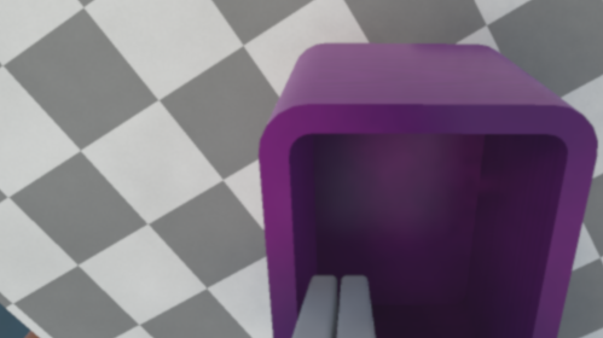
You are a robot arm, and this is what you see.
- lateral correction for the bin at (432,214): right
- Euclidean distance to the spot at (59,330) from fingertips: 0.14 m
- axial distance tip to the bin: 0.06 m
